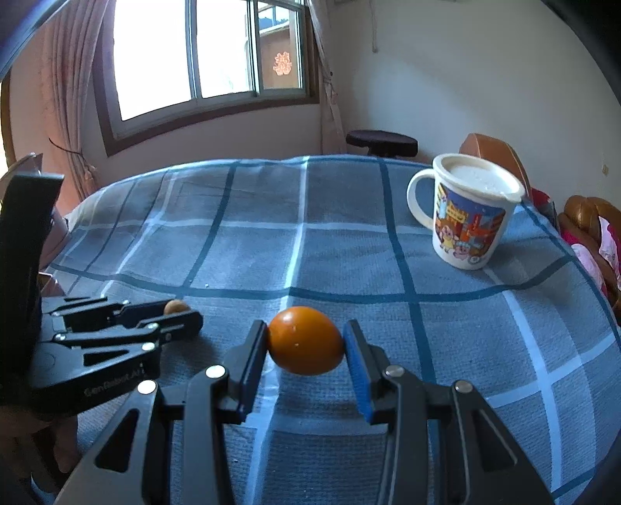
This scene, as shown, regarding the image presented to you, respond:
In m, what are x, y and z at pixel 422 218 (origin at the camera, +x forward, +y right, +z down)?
(0.244, 0.137, -0.054)

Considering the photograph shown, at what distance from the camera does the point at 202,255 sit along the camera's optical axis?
0.241 m

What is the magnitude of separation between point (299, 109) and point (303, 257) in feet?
6.669

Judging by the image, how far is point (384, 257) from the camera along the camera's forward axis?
8.86 inches

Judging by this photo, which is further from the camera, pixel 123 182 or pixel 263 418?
pixel 123 182

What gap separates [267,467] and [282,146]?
78.88 inches

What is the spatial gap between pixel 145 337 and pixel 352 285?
160 mm

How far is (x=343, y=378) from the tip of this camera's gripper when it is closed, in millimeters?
43

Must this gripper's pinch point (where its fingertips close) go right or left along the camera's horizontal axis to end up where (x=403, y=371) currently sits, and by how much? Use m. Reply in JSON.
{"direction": "right", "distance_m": 0.035}

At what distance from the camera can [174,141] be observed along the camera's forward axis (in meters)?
1.048

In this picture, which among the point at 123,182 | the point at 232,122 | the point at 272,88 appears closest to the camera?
the point at 123,182

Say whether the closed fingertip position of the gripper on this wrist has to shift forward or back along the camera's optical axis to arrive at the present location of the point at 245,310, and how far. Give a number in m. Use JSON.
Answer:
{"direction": "forward", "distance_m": 0.052}

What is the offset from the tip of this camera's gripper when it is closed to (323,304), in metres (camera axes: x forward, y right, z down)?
(0.052, 0.015, -0.007)

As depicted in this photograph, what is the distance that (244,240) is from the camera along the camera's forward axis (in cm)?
25.4

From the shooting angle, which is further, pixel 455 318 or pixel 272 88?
pixel 272 88

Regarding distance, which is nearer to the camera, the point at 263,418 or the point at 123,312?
the point at 263,418

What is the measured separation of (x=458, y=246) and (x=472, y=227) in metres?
0.029

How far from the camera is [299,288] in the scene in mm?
192

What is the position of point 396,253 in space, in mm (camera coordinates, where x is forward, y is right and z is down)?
(230, 95, -13)

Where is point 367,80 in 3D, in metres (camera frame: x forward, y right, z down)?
(1.732, 0.628, -1.805)

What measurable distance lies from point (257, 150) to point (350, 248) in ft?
5.319

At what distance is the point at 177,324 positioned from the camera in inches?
5.60

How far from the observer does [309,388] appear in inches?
5.17

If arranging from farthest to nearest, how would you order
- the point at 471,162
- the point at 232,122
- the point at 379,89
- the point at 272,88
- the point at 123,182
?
the point at 379,89 → the point at 272,88 → the point at 232,122 → the point at 123,182 → the point at 471,162

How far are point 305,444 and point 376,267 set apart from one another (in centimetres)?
16.2

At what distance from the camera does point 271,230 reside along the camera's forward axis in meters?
0.264

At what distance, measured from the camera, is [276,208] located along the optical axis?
281mm
